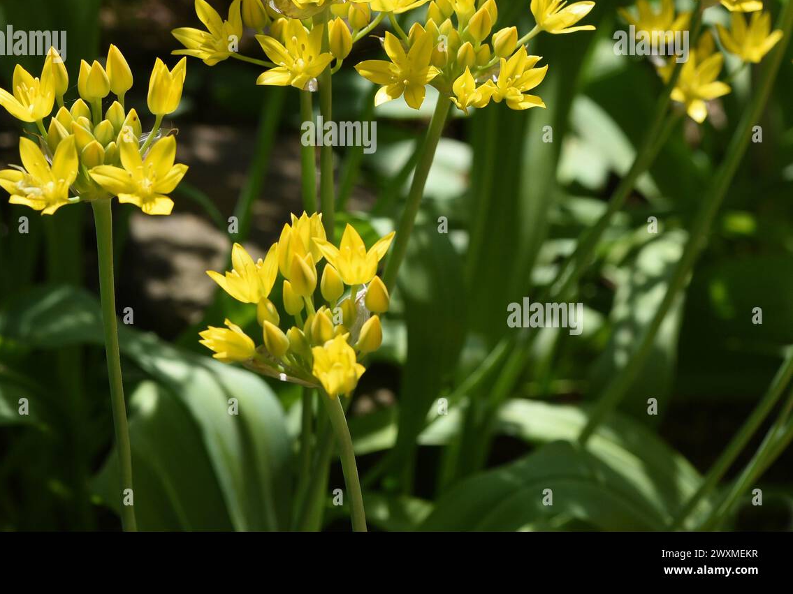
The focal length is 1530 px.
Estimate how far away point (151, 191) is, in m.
0.380
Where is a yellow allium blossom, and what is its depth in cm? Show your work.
Location: (92, 139)
Opposite edges: (21, 139), (174, 140)
Span in the image = sqrt((174 - 21)^2 + (140 - 139)^2) = 153 px
Real span ≈ 3.8 cm
Distance = focal length * real span / span in the image = 1530 * 3.8 / 153 = 38.0 cm
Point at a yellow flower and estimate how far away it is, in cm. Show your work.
Location: (142, 176)
Opposite edges: (93, 179), (186, 170)
Span in the image = sqrt((186 - 93)^2 + (179 - 170)^2) = 93 px
Real span ≈ 2.3 cm
Distance = focal length * real span / span in the image = 1530 * 2.3 / 93 = 37.8 cm
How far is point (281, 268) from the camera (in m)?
0.382
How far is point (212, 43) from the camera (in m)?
0.429
